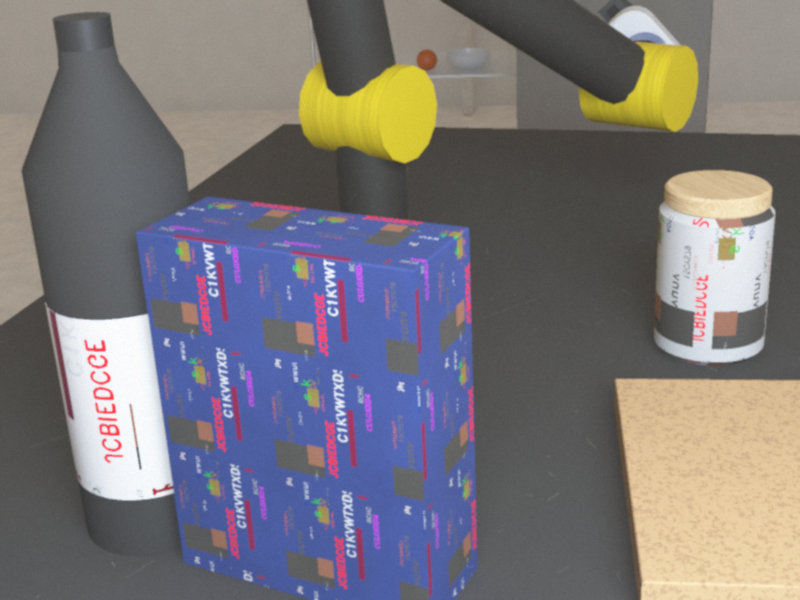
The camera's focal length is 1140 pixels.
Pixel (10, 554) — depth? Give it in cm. 68.9 cm
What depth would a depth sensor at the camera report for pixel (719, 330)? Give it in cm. 85.7 cm
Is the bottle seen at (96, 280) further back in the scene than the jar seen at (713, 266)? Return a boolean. false
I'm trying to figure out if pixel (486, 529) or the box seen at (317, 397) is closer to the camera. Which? the box seen at (317, 397)
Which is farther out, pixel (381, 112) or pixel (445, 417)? pixel (381, 112)
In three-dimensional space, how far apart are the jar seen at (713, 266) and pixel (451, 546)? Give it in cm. 34.3 cm
